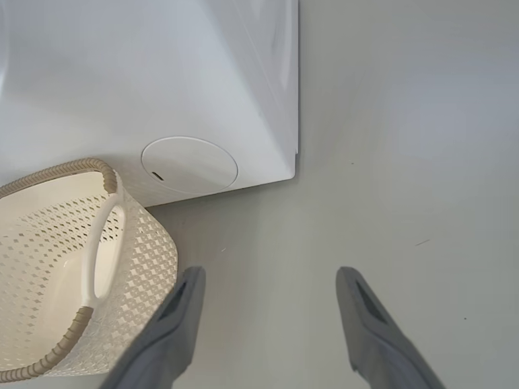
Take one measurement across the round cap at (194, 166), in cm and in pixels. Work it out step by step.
Real span ≈ 10.4 cm
Opposite edges: (143, 151), (234, 178)
Span in pixels = √((234 − 143)² + (178 − 151)²) = 95 px
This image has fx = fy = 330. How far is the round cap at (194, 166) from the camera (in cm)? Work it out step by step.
Distance = focal length × real span / span in pixels = 330 × 10.4 / 95 = 36.1 cm
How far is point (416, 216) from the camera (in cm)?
32.9
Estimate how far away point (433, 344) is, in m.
0.276
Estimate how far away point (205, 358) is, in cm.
35.4
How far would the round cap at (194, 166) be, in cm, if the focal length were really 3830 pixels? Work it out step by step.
Distance = focal length × real span / span in pixels = 3830 × 10.4 / 95 = 419.3 cm
